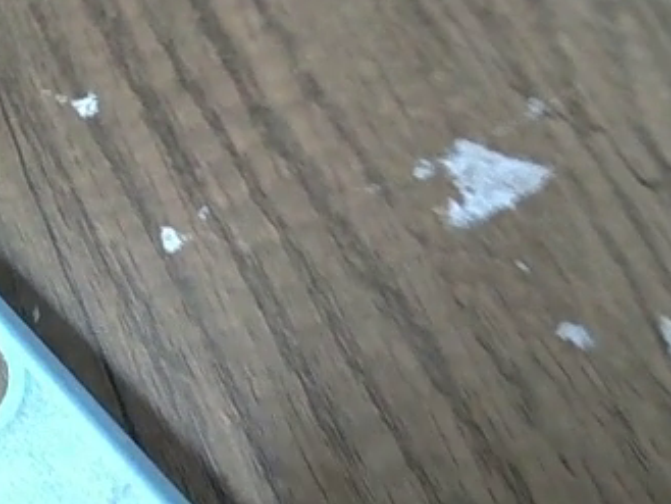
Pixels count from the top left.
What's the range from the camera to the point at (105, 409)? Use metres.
0.144 metres
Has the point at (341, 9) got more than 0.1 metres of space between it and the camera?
yep
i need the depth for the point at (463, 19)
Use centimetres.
15.2 centimetres
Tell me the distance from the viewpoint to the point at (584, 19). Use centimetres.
15.1 centimetres
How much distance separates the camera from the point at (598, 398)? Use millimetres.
139 millimetres
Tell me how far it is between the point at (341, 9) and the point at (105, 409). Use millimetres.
87 millimetres
